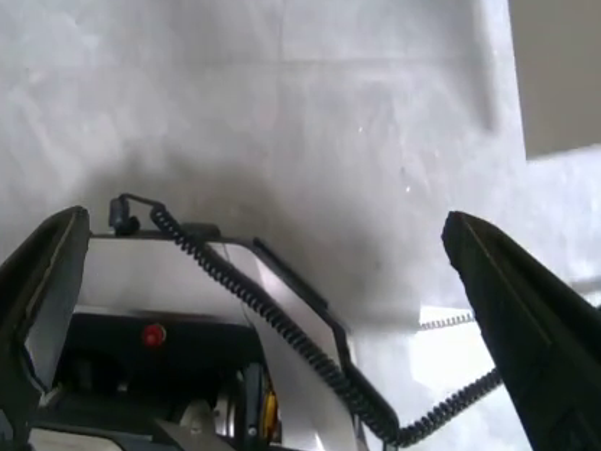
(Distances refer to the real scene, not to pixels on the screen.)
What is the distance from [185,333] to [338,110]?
0.41m

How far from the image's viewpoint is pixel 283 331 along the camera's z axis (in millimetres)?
539

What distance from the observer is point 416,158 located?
0.76 meters

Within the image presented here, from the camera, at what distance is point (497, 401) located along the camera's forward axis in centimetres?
76.3

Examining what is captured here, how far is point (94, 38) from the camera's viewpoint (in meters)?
0.78

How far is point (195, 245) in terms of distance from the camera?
53.7cm

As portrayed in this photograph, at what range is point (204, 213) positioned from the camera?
0.79 m

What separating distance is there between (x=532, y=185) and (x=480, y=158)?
0.08 meters

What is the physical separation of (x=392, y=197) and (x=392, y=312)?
0.19 m

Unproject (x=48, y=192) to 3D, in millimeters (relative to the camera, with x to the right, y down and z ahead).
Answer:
(-465, -61, 820)

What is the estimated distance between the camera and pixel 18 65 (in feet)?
2.62

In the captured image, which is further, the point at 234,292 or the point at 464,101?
the point at 464,101

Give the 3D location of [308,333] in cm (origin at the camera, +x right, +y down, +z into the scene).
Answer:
(0.8, 12.3, 54.5)

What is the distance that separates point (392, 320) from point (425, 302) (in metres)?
0.06

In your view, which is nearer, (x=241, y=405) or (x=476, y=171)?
(x=241, y=405)

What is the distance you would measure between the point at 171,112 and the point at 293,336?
1.457 ft

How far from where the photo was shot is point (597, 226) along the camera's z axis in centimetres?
75.2

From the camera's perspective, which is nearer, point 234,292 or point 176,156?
point 234,292

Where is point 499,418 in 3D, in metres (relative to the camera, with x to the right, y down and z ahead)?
(0.303, 0.299, 0.770)

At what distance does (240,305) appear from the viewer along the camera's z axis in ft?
1.81

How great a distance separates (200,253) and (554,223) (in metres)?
0.54
